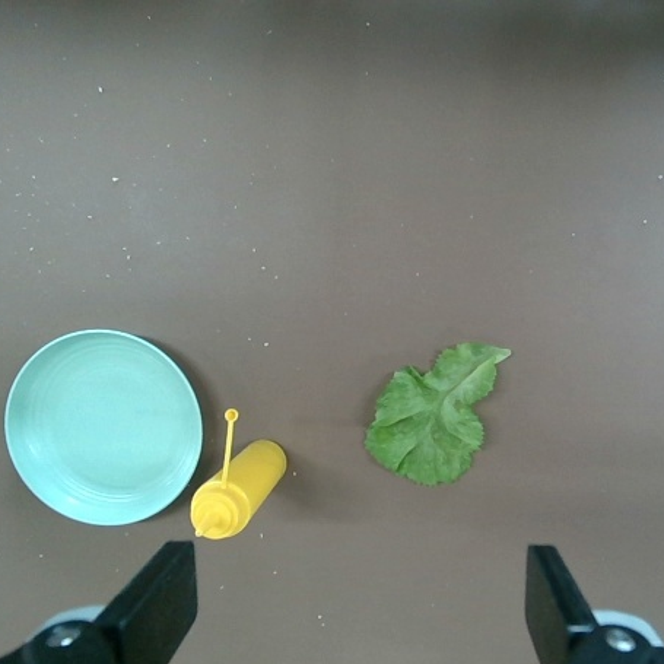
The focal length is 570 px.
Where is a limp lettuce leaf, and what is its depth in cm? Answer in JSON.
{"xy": [432, 412], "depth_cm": 57.1}
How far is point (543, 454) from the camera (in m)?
0.583
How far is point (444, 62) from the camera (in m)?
0.551
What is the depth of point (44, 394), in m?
0.570
